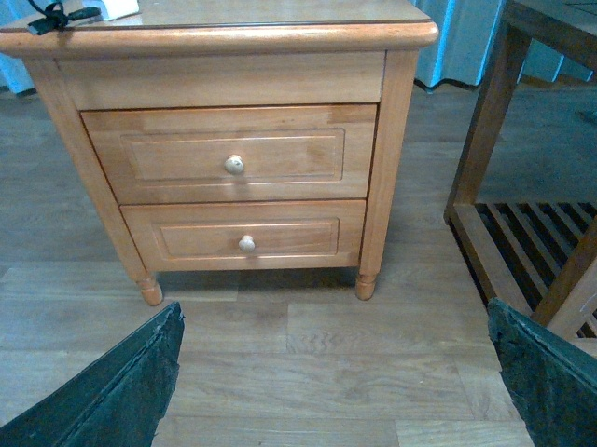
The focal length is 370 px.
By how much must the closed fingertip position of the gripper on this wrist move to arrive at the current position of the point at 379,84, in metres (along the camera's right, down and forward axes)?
(0.085, -0.191, 0.331)

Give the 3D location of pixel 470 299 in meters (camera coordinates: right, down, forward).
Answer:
(0.334, 0.139, 0.719)

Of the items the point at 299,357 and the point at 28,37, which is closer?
the point at 28,37

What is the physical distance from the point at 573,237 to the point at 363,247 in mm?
508

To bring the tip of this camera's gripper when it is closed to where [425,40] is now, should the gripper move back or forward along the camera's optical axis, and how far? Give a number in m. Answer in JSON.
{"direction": "forward", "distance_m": 0.289}

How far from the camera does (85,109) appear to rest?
0.444 meters

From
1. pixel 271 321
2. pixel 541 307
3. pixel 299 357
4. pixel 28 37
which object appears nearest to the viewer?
pixel 28 37

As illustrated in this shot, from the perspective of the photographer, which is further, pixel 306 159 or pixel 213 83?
pixel 306 159

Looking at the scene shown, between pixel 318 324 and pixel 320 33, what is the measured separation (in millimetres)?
484

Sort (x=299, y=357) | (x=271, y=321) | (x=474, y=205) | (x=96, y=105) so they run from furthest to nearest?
1. (x=474, y=205)
2. (x=271, y=321)
3. (x=299, y=357)
4. (x=96, y=105)

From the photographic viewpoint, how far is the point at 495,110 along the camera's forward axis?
2.315 ft

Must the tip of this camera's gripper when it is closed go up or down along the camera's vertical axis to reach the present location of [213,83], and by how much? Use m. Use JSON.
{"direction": "up", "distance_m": 0.189}

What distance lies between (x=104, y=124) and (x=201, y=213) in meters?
0.177

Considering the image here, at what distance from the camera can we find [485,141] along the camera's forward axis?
0.748m

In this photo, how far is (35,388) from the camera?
0.600m

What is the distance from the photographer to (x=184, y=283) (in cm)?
76.1

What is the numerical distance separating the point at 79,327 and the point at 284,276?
39.7 centimetres

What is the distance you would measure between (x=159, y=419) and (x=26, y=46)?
1.463ft

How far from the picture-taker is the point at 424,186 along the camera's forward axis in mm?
1010

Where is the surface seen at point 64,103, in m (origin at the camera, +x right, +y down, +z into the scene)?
(-0.276, -0.147, 0.432)

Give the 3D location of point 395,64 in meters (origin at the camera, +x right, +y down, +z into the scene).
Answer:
(0.108, -0.183, 0.414)

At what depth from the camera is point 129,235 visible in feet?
1.922

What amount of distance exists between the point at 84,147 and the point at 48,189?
0.694 metres

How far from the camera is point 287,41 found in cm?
38.5

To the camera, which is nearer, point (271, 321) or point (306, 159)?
point (306, 159)

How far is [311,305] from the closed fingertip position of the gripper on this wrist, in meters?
0.626

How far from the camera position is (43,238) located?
2.861ft
